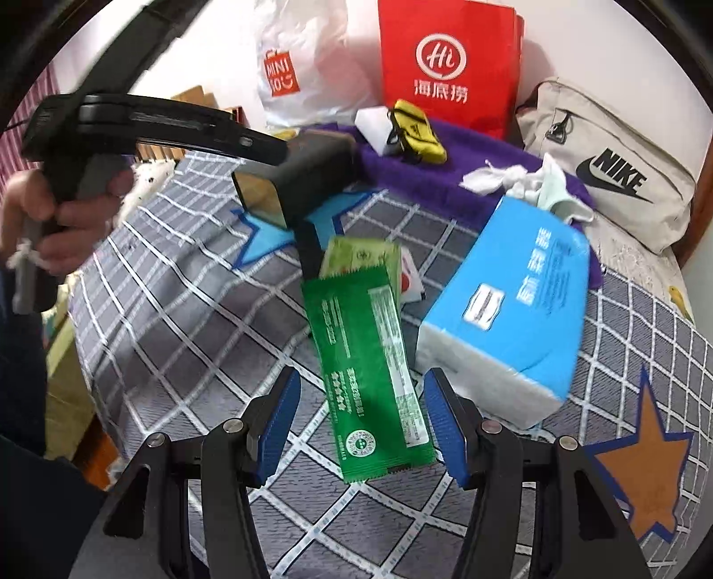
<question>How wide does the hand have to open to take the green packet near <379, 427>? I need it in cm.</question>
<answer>around 4.9 centimetres</answer>
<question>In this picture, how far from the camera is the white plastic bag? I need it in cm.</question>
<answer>around 35.0 centimetres</answer>
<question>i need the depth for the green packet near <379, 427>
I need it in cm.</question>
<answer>around 14.6 centimetres</answer>
